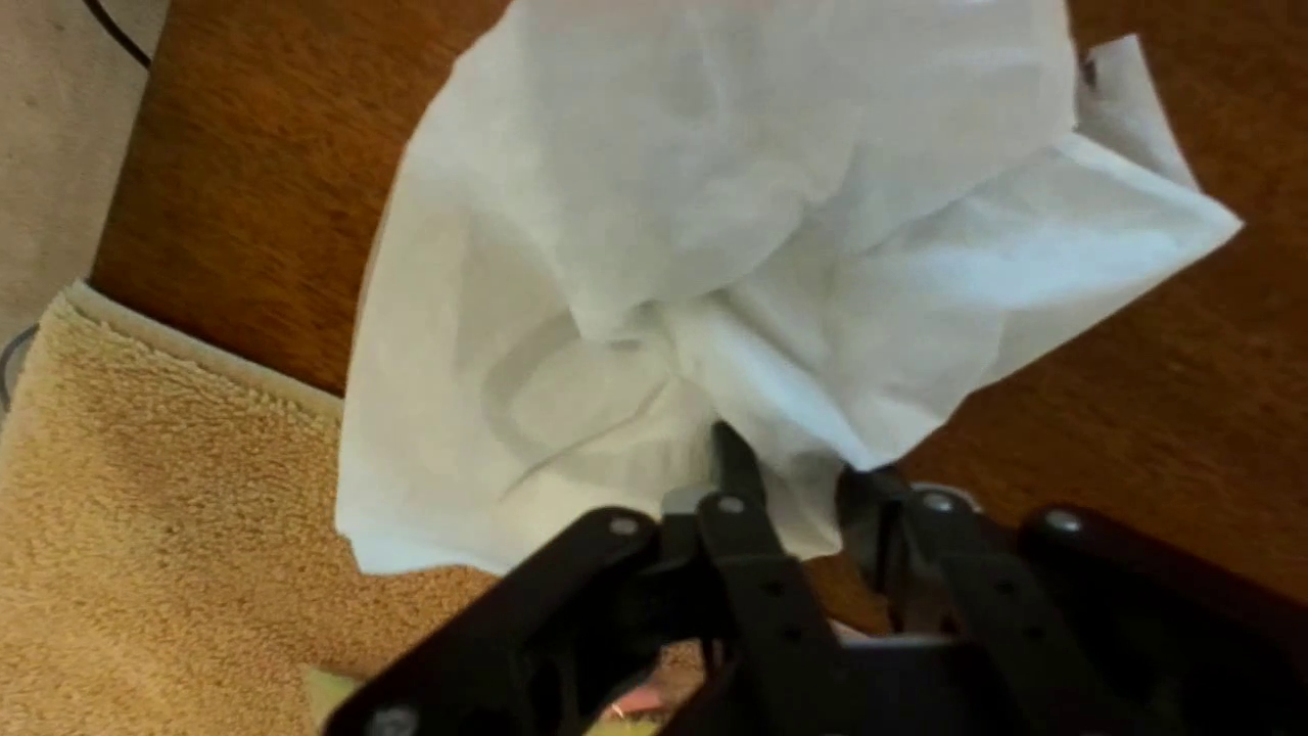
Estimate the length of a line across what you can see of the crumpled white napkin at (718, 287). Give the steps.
True size ≈ 16.2 cm
Endpoints: (362, 287), (1156, 287)
Size in pixels = 1156 - 362 = 794 px
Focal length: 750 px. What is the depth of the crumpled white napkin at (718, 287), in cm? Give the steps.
Depth = focal length × true size / size in pixels = 750 × 16.2 / 794 = 15.3 cm
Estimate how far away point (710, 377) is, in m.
0.152
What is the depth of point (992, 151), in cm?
14.3
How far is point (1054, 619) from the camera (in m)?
0.091
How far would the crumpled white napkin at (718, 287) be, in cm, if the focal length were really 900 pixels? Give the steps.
Depth = focal length × true size / size in pixels = 900 × 16.2 / 794 = 18.4 cm
